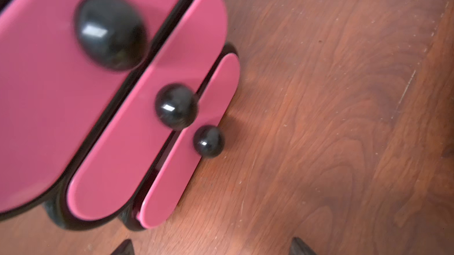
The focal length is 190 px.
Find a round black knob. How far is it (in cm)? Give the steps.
Location: (111, 32)
Edges: (90, 57), (132, 7)
Span in pixels = sqrt((132 - 90)^2 + (57 - 7)^2) = 65 px
True span ≈ 2.8 cm
Depth = focal length * true span / span in pixels = 190 * 2.8 / 65 = 8.2 cm
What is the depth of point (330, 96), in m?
0.20
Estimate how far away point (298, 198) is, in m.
0.17
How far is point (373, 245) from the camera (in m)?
0.14
